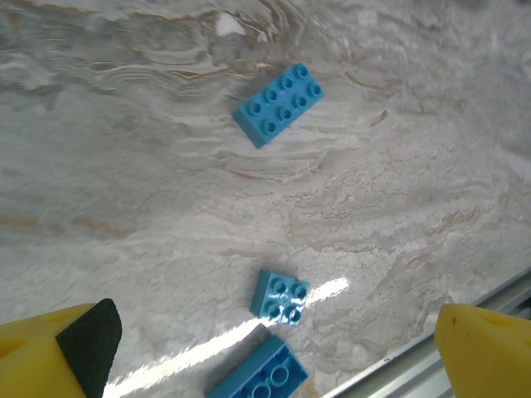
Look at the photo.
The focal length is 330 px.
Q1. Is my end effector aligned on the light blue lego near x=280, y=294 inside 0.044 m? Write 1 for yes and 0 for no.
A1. 0

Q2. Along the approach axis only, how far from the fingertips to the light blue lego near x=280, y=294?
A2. Roughly 0.10 m.

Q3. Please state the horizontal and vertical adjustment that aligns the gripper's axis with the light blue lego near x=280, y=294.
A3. Right: 0.01 m / down: 0.08 m.

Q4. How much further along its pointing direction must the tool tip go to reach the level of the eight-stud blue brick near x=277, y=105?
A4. Roughly 0.17 m.

